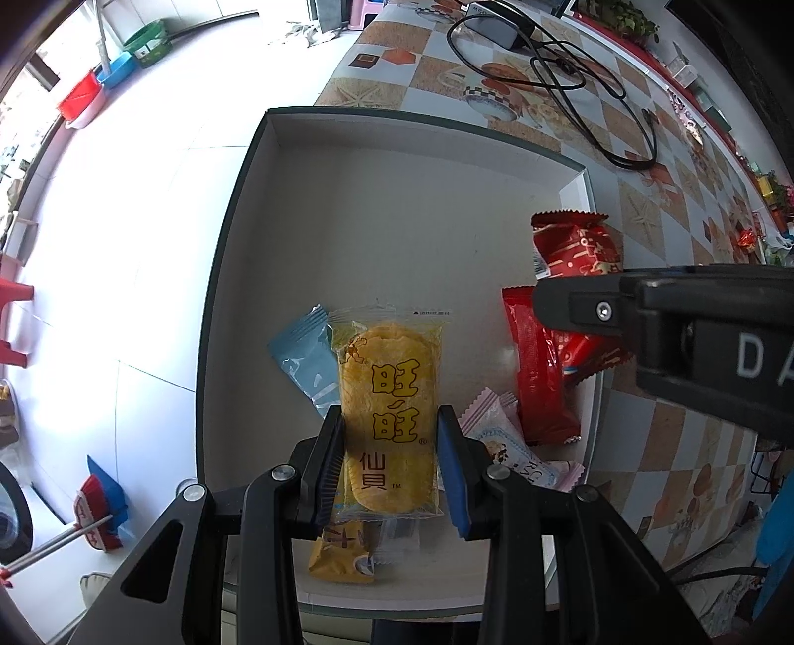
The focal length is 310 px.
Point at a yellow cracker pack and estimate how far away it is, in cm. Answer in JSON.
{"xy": [384, 411], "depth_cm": 10.7}
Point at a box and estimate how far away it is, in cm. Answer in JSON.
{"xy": [397, 198], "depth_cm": 17.1}
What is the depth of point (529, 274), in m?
0.175
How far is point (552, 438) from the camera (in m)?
0.157
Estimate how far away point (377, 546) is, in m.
0.146
